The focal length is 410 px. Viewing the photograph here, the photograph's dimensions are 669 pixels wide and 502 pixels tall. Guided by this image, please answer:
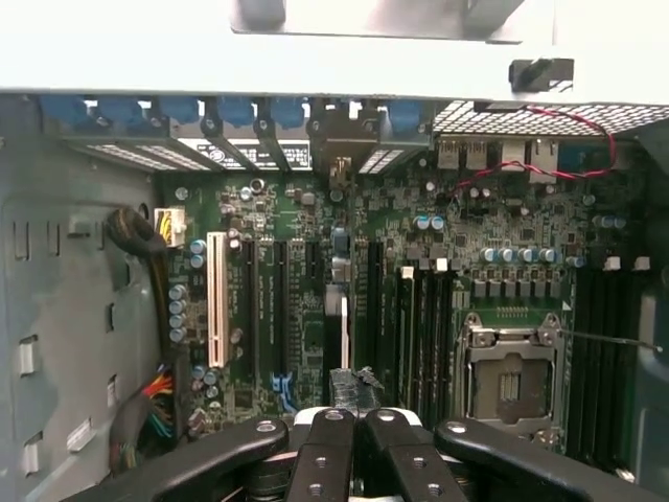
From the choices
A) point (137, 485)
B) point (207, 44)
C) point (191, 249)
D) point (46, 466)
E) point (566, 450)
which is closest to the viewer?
point (137, 485)

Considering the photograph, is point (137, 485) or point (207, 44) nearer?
point (137, 485)

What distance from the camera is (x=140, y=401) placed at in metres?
0.222

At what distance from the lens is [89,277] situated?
0.631ft

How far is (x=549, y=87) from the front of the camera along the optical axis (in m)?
0.121

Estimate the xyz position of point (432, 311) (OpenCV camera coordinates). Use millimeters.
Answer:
(66, 37, 274)

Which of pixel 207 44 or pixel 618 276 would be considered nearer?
pixel 207 44

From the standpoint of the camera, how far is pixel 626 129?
0.218 metres

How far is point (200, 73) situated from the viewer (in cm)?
11.5

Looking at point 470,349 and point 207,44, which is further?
point 470,349

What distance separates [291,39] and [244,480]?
0.115 m

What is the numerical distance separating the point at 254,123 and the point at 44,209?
0.293 feet

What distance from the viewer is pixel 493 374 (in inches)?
11.02

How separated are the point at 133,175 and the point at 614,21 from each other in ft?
1.107

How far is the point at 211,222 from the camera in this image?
0.268 m

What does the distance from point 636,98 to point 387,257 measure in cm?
16.9

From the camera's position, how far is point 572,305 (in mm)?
281

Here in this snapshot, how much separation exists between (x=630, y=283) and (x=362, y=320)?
0.183 m

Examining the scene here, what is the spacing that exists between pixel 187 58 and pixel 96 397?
0.168 metres

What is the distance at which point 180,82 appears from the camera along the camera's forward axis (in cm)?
11.6

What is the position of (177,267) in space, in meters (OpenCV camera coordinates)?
(-0.103, 0.007, 0.269)

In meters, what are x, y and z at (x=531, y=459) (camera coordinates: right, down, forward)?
(0.043, 0.044, 0.088)

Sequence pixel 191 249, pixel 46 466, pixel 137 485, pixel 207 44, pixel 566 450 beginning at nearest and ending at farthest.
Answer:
pixel 137 485, pixel 207 44, pixel 46 466, pixel 191 249, pixel 566 450
